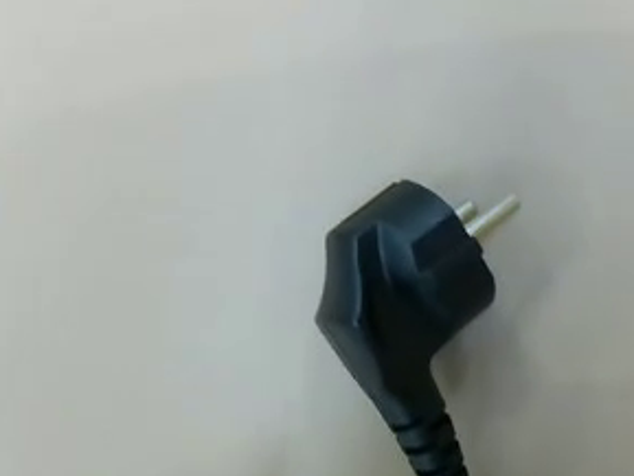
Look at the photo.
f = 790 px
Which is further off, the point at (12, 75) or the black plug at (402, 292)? point at (12, 75)
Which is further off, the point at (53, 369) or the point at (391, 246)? point at (53, 369)
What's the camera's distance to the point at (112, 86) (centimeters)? 21.5
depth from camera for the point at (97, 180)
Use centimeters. 21.3
